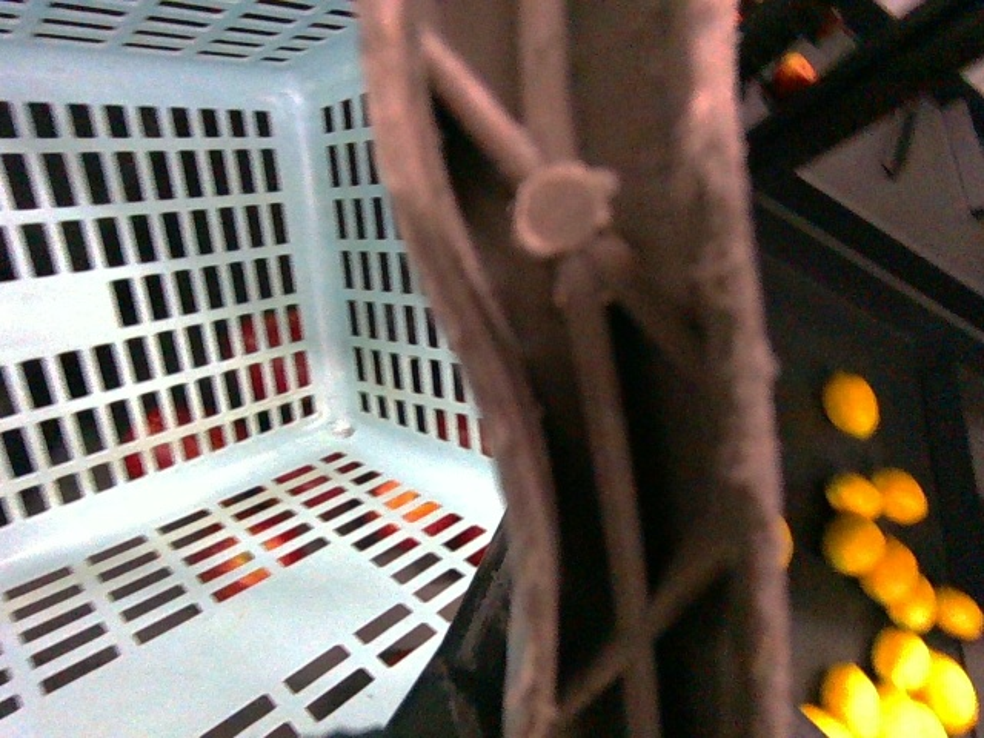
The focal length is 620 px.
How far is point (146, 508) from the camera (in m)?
0.292
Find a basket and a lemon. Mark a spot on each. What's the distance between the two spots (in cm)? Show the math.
Basket: pixel (251, 503), depth ≈ 30.4 cm
Lemon: pixel (852, 538), depth ≈ 76.1 cm
Difference across the image ≈ 58.8 cm
Depth difference = 76.1 - 30.4 = 45.7 cm
Distance = √(difference across the image² + depth difference²) = √(58.8² + 45.7²) = 74.5 cm
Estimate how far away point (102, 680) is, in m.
0.216
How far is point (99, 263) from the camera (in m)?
0.259
